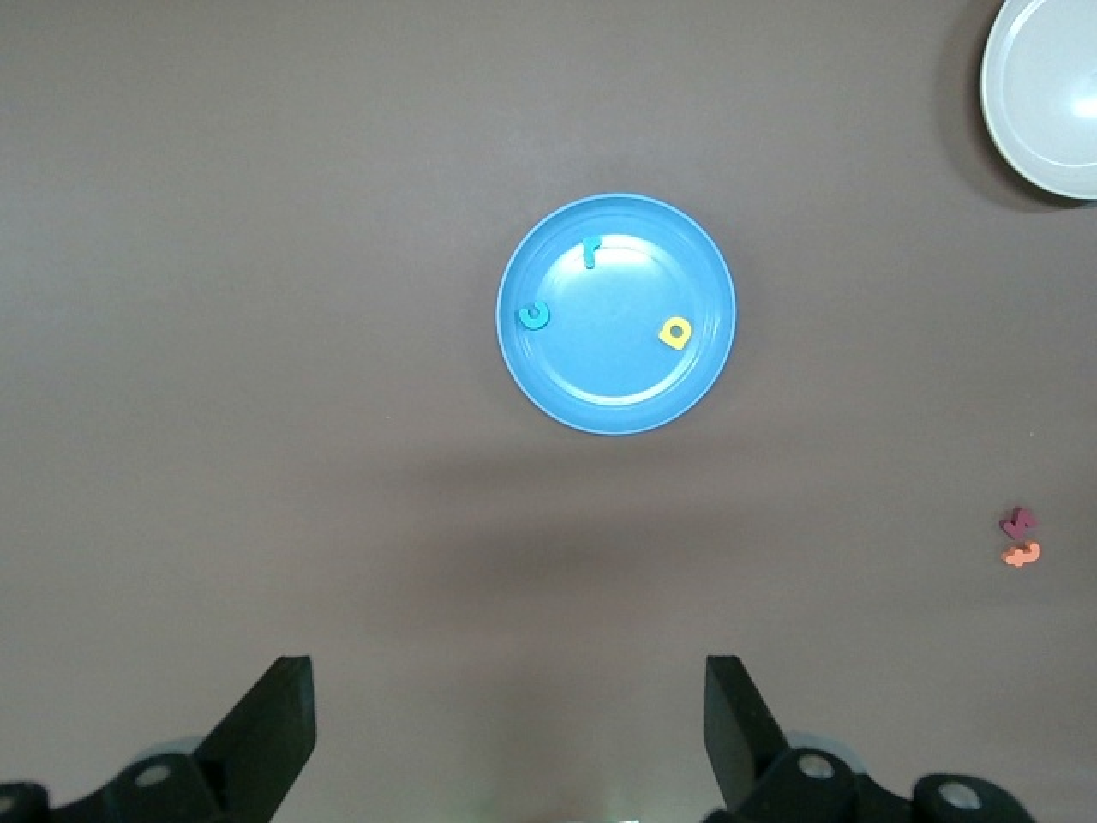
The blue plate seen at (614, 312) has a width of 8in.
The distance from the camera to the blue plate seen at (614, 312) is 22in.
